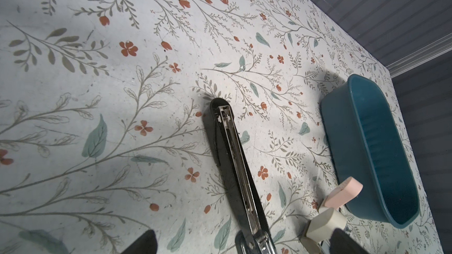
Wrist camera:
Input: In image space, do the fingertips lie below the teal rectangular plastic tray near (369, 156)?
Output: Yes
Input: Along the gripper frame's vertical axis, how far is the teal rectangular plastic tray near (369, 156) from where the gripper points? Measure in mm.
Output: Down: 52 mm
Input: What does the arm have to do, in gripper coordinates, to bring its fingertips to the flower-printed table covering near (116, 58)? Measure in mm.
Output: Left: 120 mm, up: 76 mm, forward: 125 mm
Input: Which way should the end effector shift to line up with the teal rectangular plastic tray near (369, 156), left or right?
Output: Right
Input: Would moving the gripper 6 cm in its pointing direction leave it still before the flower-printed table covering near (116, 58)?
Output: Yes
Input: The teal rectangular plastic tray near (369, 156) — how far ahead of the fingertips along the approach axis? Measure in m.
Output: Roughly 0.160 m
